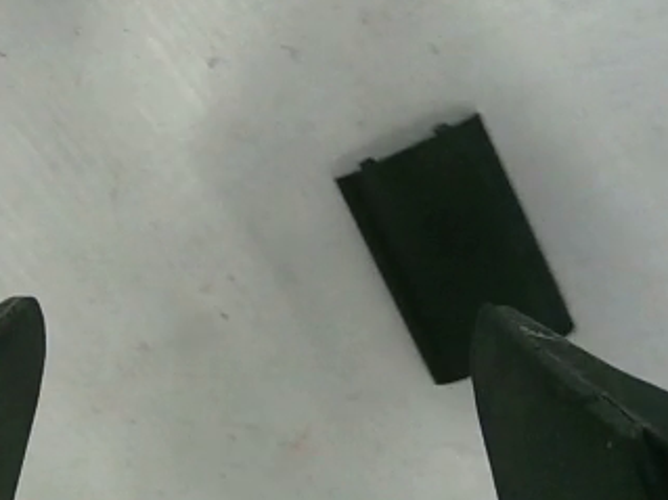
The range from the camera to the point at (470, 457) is 9.4 inches.
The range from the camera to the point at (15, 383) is 5.2 inches.
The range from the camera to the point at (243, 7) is 7.8 inches.
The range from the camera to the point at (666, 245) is 8.4 inches.
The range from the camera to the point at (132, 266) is 8.9 inches.
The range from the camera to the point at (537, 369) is 4.6 inches.
